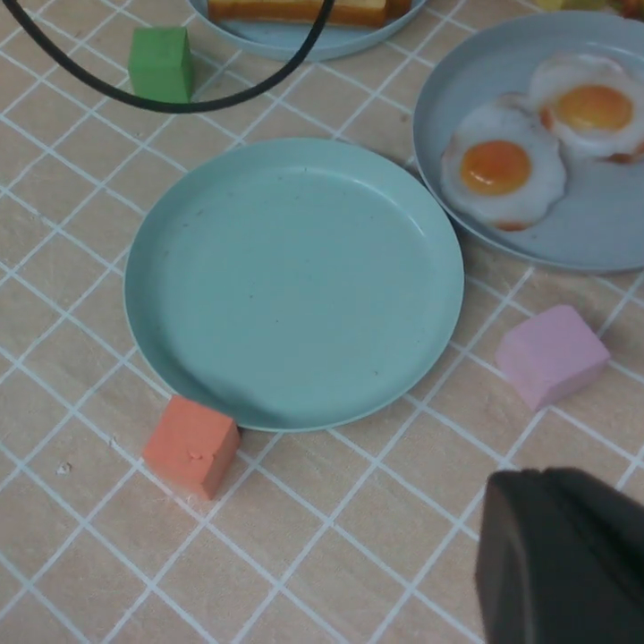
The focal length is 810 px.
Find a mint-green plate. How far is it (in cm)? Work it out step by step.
Position in the image: (295, 278)
Opposite edges: (124, 285), (462, 285)
Size in pixels = 462 − 124 = 338 px
Real size ≈ 18.7 cm
Distance = focal length × real size ÷ size in pixels = 810 × 18.7 ÷ 338 = 44.8 cm
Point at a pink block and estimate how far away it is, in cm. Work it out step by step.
Position in the image: (554, 356)
Opposite edges: (513, 384), (588, 327)
Size in pixels = √((588 − 513)² + (384 − 327)²) = 94 px
Real size ≈ 4.5 cm
Distance = focal length × real size ÷ size in pixels = 810 × 4.5 ÷ 94 = 38.8 cm
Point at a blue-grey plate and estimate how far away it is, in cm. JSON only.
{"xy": [638, 211], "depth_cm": 45.9}
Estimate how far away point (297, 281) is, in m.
0.47
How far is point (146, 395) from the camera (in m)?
0.45
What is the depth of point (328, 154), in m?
0.49
